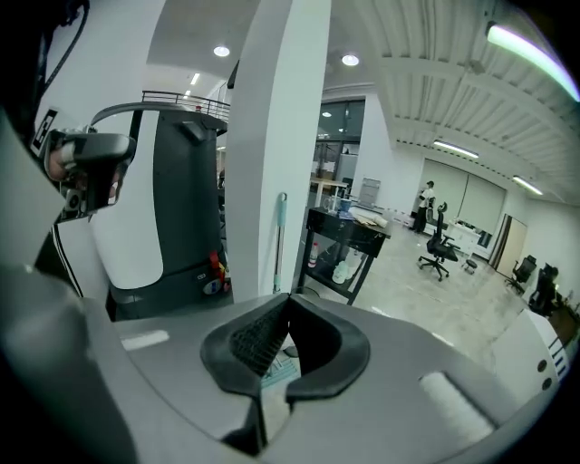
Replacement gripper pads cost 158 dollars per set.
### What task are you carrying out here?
No clear task can be made out, as the photo just shows the gripper facing a pillar in an office-like room.

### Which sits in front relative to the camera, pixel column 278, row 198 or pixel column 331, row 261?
pixel column 278, row 198

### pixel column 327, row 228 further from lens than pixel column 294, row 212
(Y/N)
Y

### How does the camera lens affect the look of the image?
The image has a wide, fisheye-like distortion, with dark corners and curved lines.

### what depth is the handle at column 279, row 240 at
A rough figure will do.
approximately 42 cm

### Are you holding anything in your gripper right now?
No, the dark jaws at the bottom of the view don't appear to be gripping anything.

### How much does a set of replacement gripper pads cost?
A set of replacement gripper pads costs 158 dollars.

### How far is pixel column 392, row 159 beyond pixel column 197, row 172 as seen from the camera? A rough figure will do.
approximately 328 cm

